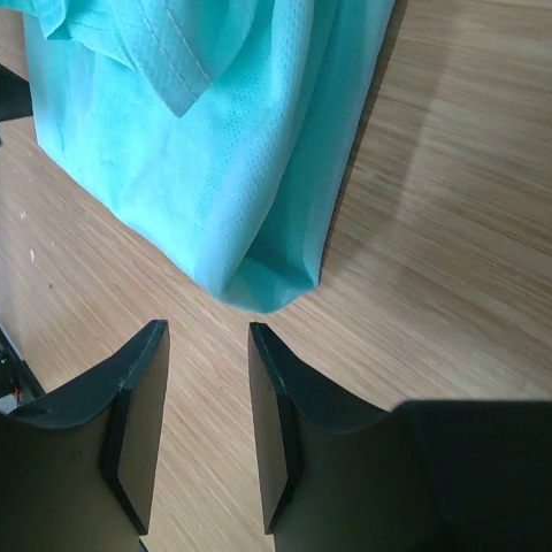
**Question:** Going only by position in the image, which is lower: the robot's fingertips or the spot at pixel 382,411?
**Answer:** the spot at pixel 382,411

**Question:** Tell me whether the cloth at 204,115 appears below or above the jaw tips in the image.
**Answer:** above

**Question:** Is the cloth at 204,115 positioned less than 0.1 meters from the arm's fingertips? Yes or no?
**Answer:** yes

